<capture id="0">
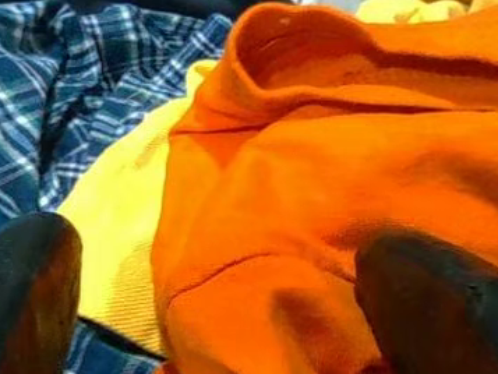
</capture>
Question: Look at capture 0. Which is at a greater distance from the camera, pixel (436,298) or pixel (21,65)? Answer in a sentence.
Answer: When pixel (436,298) and pixel (21,65) are compared by camera distance, the farther is pixel (21,65).

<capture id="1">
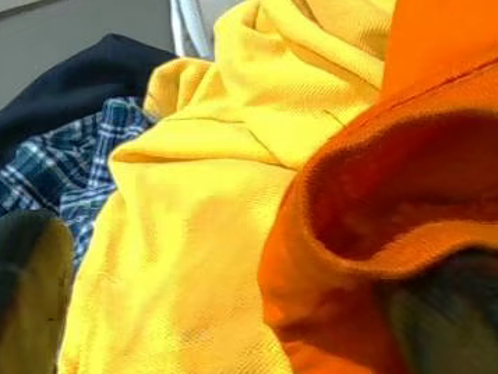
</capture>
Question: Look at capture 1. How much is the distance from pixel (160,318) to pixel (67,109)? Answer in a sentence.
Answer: The real-world distance between pixel (160,318) and pixel (67,109) is approximately 14.3 cm.

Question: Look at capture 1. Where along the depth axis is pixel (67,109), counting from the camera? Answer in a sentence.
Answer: Along the camera's viewing axis, pixel (67,109) is 26.5 cm out.

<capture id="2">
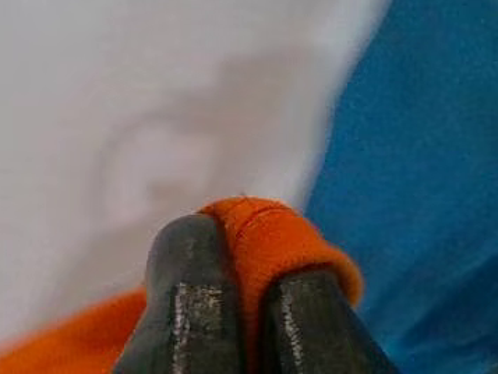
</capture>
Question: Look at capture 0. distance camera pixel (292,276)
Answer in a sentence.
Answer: The z-distance from the camera to pixel (292,276) is 9.7 cm.

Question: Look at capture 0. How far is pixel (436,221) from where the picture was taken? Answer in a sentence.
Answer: Seen from the camera, pixel (436,221) lies at a depth of 11.9 cm.

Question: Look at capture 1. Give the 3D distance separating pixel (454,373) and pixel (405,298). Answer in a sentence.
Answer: In the real scene, pixel (454,373) and pixel (405,298) are separated by 1.4 cm, point to point.

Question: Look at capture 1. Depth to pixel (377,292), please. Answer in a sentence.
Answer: The distance between the lens and pixel (377,292) is 9.8 cm.

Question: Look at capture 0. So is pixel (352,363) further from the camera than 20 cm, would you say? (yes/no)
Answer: No.

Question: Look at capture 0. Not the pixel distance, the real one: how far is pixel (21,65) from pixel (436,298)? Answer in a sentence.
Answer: As the crow flies, pixel (21,65) to pixel (436,298) is 15.4 cm.

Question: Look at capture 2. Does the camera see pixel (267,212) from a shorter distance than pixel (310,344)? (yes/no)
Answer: No.

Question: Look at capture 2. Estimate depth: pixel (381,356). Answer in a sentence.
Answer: The z-distance from the camera to pixel (381,356) is 6.5 cm.

